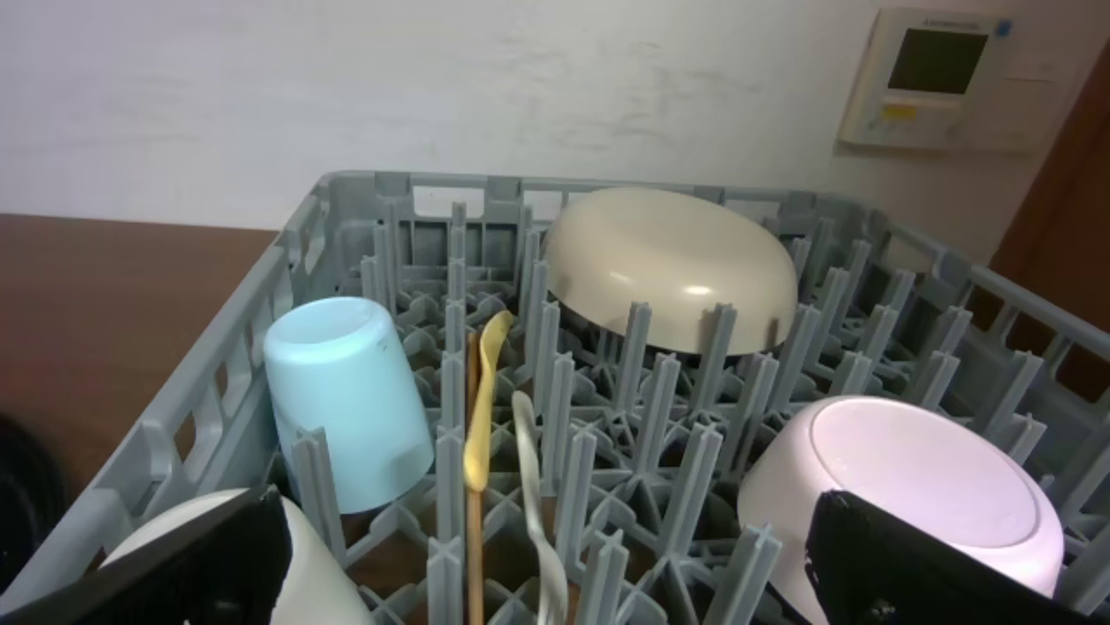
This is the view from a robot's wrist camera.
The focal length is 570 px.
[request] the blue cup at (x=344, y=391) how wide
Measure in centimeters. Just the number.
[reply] 6.2
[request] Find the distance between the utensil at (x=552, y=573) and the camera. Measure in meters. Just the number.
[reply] 0.238
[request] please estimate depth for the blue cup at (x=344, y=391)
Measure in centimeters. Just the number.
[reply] 24.0
